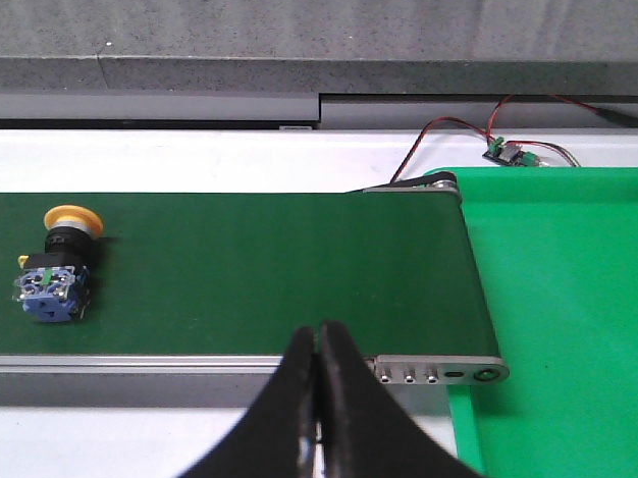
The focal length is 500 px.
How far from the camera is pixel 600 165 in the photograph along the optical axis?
53.0cm

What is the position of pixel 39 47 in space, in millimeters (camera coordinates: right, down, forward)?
(-294, -201, 525)

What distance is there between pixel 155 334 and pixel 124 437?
0.08 meters

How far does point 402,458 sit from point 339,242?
0.31m

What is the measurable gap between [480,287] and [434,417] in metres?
0.10

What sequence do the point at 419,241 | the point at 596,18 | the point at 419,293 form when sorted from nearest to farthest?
the point at 419,293 < the point at 419,241 < the point at 596,18

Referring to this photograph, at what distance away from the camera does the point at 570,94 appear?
0.52 m

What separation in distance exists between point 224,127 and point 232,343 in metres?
0.35

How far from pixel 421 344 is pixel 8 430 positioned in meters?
0.28

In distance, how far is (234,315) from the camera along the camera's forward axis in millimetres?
328

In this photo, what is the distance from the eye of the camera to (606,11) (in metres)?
0.57

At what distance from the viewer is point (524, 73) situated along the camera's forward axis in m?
0.51

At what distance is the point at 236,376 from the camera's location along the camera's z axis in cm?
32.1

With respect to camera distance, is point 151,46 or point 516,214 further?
point 151,46

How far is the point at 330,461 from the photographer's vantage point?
8.6 centimetres

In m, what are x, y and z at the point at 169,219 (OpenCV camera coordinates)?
(-0.116, -0.015, 0.389)

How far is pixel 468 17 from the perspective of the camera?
56.5 centimetres

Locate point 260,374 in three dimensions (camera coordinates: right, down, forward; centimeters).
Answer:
(-3.7, 8.5, 31.8)

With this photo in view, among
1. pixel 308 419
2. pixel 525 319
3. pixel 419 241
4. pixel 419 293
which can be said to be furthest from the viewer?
pixel 525 319

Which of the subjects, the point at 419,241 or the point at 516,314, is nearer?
the point at 419,241

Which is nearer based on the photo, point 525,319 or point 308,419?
point 308,419

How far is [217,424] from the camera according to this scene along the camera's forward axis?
1.150 feet

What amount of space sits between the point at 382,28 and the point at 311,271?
33.2 cm
